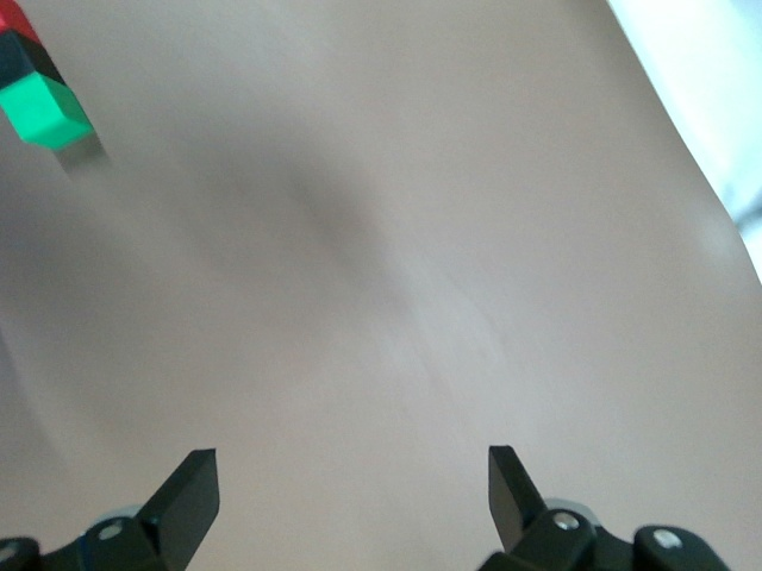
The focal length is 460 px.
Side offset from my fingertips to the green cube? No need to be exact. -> The sideways correction needed to align the end effector with the green cube is 231 millimeters to the left.
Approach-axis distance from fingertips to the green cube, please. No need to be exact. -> Counting only the direction the gripper points, the green cube is ahead of the jaw tips by 185 millimeters.
